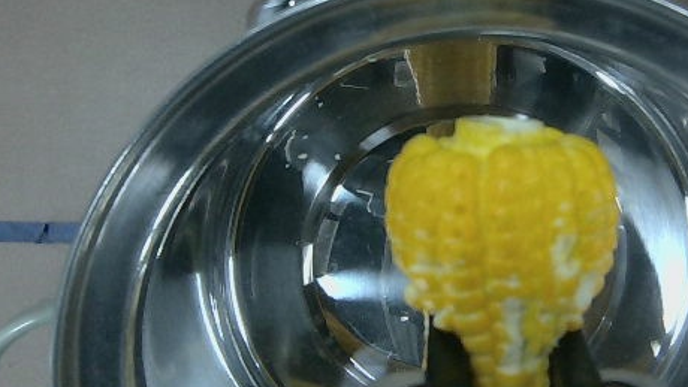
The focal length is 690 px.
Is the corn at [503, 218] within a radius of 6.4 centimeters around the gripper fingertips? Yes.
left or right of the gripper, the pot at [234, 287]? left
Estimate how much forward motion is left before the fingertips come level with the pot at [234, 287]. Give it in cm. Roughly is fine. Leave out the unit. 9
